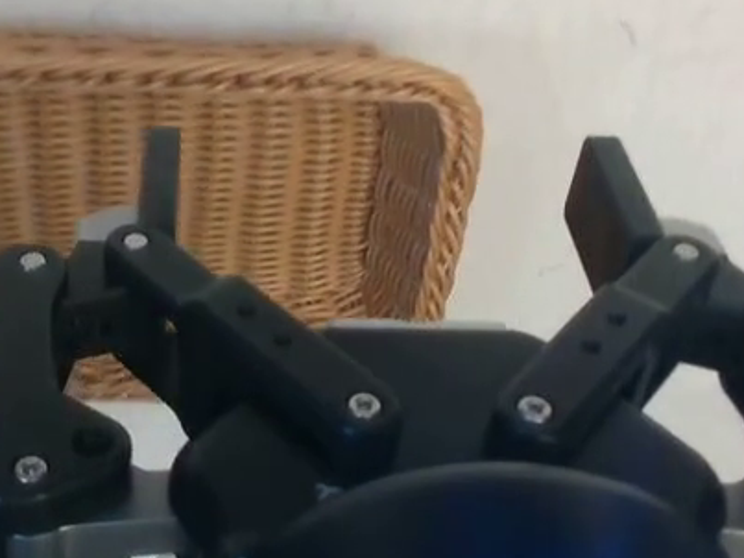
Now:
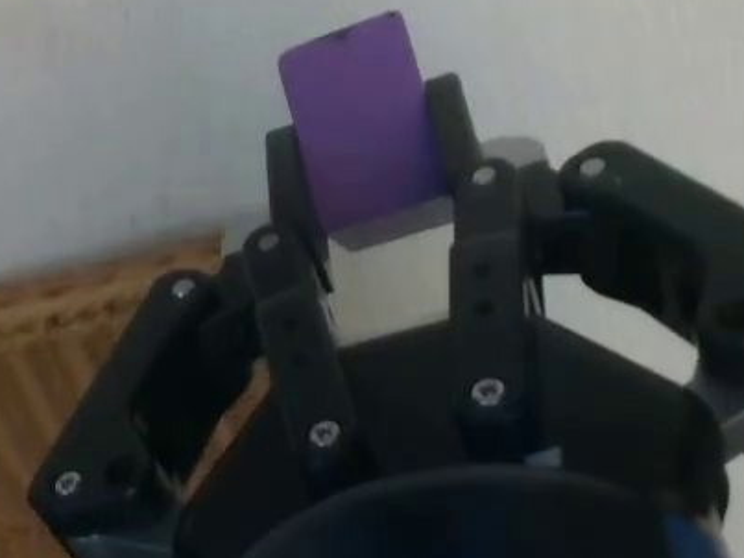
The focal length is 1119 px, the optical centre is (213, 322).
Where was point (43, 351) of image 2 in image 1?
[160, 114]
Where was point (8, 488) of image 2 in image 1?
[59, 245]
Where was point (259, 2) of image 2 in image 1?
out of view
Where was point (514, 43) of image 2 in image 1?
out of view
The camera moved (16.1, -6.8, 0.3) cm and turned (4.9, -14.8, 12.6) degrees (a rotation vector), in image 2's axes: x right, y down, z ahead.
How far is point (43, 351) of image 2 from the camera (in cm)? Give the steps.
Match in image 1: (160, 114)
Lens distortion: small
With the camera's turn undone = (160, 114) rotated by (-4.9, 14.8, -12.6) degrees = (415, 193)
Disparity in x = 415 - 43 = 372 px
Pixels from centre = 415 - 213 = 202 px
Depth = (focal length * move right - pixels from centre * move ahead) / disparity = (1119 * 16.1 - 202 * 0.3) / 372 = (18015.9 - 60.6) / 372 = 17955.3 / 372 = 48.3 cm
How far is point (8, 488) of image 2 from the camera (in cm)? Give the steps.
Match in image 1: (59, 245)
Lens distortion: small
With the camera's turn undone = (59, 245) rotated by (-4.9, 14.8, -12.6) degrees = (345, 344)
Disparity in x = 345 - 8 = 337 px
Pixels from centre = 345 - 213 = 132 px
Depth = (focal length * move right - pixels from centre * move ahead) / disparity = (1119 * 16.1 - 132 * 0.3) / 337 = (18015.9 - 39.6) / 337 = 17976.3 / 337 = 53.3 cm
